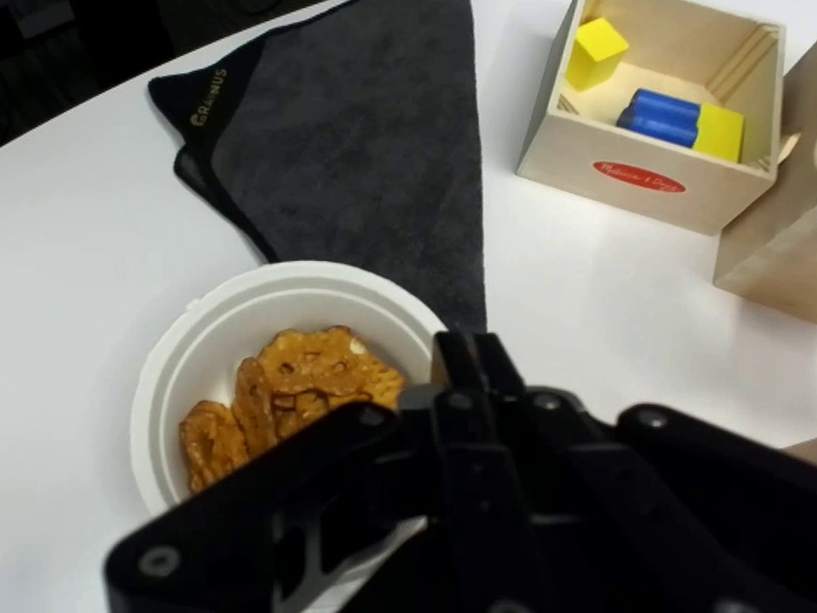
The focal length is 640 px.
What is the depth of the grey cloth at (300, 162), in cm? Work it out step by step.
Physical size ≈ 19.0 cm
Edge pixels: (176, 167), (480, 157)
Size in pixels = √((480 − 176)² + (167 − 157)²) = 304 px
Depth = focal length × physical size / size in pixels = 640 × 19.0 / 304 = 40.0 cm
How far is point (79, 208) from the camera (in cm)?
38.7
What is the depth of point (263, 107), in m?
0.42
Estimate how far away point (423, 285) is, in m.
0.36
